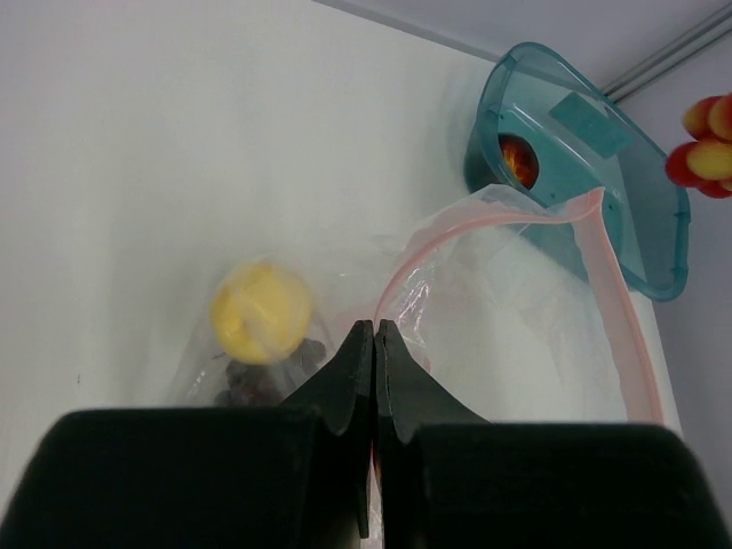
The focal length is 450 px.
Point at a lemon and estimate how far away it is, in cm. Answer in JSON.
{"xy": [260, 313], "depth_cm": 30.3}
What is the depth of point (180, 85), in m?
0.424
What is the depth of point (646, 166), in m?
0.669
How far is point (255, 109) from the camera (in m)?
0.456
